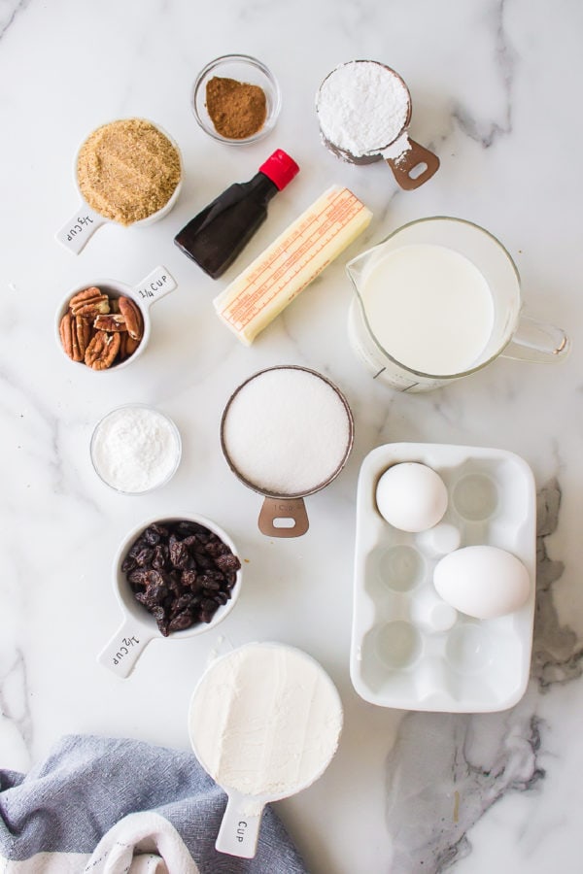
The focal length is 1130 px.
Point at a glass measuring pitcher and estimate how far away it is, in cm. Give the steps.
Location: (441, 306)
Edge pixels: (356, 292), (565, 335)
Size in the image = √((565 − 356)² + (335 − 292)²) = 213 px
Physical size ≈ 13.6 cm
Distance = focal length × physical size ÷ size in the image = 1130 × 13.6 ÷ 213 = 72.2 cm
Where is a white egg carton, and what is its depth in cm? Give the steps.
Location: (410, 600)
Edge pixels: (426, 709), (457, 447)
Size in the image = √((457 − 426)² + (709 − 447)²) = 264 px
Physical size ≈ 17.0 cm
Distance = focal length × physical size ÷ size in the image = 1130 × 17.0 ÷ 264 = 72.8 cm
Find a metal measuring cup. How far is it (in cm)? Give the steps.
Location: (289, 500)
Edge pixels: (281, 535), (291, 364)
Size in the image = √((291 − 281)² + (535 − 364)²) = 171 px
Physical size ≈ 11.2 cm
Distance = focal length × physical size ÷ size in the image = 1130 × 11.2 ÷ 171 = 74.0 cm
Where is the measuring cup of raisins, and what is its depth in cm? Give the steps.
Location: (170, 585)
Edge pixels: (106, 666), (217, 526)
Size in the image = √((217 − 106)² + (666 − 526)²) = 179 px
Physical size ≈ 11.5 cm
Distance = focal length × physical size ÷ size in the image = 1130 × 11.5 ÷ 179 = 72.6 cm
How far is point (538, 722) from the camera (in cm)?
77.2
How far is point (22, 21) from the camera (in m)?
0.778
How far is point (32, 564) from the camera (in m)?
0.775
